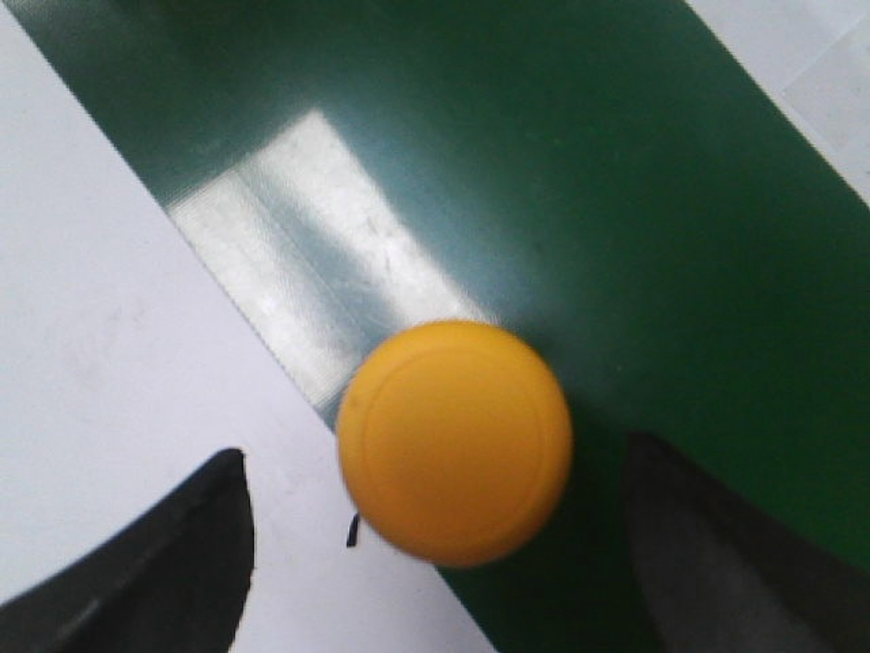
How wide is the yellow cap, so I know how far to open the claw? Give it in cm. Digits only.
3.7
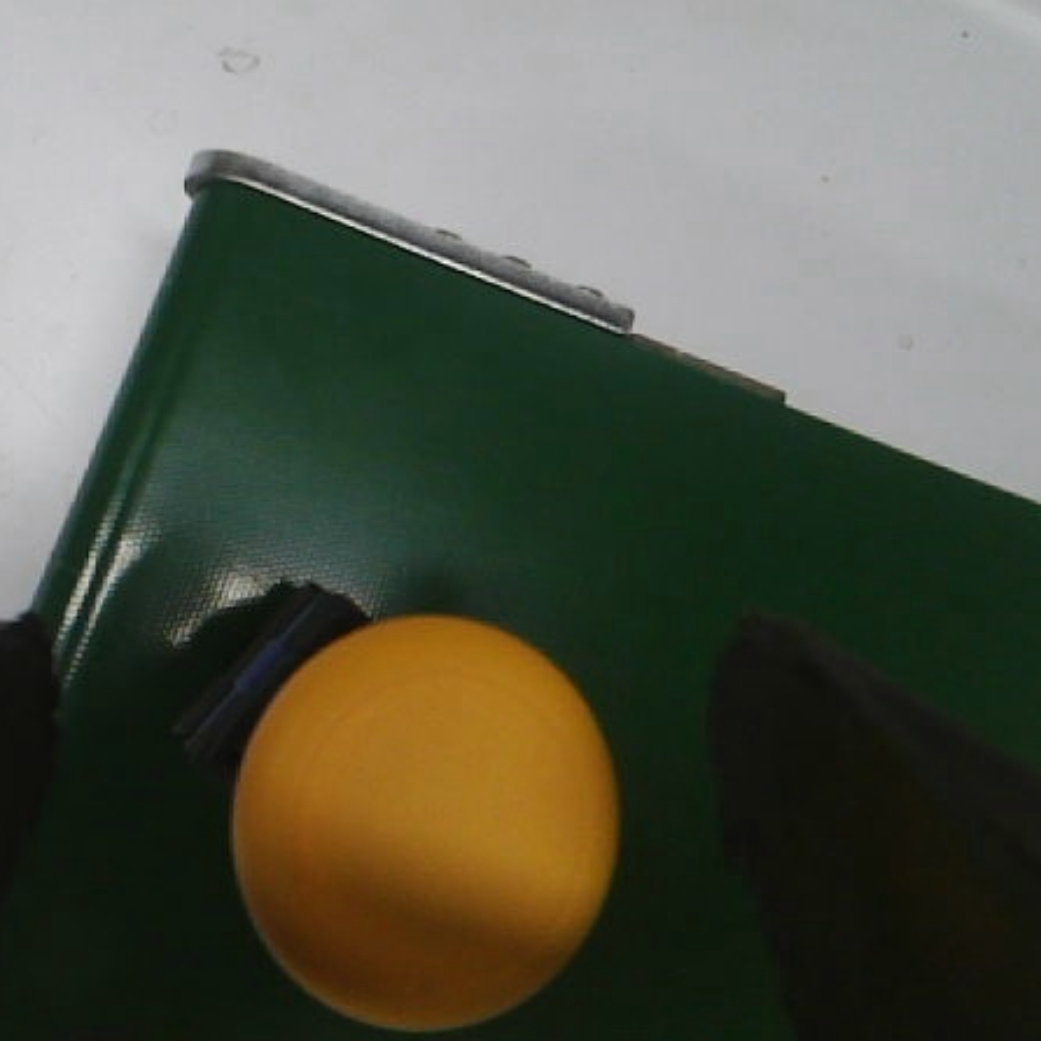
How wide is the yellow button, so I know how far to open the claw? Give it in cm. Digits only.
4.2
